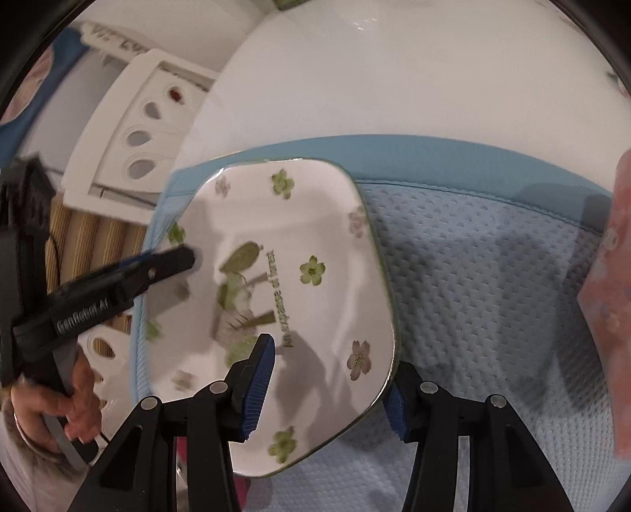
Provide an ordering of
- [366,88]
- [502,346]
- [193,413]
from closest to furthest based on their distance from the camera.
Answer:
1. [193,413]
2. [502,346]
3. [366,88]

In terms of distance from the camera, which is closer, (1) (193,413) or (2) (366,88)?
(1) (193,413)

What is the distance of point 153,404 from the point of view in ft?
0.204

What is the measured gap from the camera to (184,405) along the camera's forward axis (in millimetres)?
69

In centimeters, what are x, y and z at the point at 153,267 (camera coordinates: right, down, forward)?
(-11.1, -0.3, 14.0)

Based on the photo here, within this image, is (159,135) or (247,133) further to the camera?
(159,135)

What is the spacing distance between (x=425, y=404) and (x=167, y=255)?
0.175m

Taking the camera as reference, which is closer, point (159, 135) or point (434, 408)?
point (434, 408)

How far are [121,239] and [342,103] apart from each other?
125.5 centimetres

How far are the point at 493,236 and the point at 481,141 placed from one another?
86 mm

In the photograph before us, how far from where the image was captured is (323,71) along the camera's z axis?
215 millimetres

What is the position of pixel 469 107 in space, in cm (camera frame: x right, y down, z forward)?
(12.9, -13.7, 13.5)

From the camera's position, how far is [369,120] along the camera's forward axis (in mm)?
175

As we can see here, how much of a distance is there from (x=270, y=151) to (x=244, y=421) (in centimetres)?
18.4

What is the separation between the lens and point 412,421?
2.52 inches

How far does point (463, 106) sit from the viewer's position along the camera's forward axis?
137 millimetres

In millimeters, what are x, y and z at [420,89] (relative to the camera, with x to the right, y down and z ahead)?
(97, -165, 157)

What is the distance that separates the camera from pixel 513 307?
0.314 ft

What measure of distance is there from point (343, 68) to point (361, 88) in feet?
0.179

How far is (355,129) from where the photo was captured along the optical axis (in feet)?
0.588

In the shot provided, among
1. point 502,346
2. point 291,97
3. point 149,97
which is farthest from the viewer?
point 149,97

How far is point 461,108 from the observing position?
138mm

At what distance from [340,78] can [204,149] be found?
0.687 ft
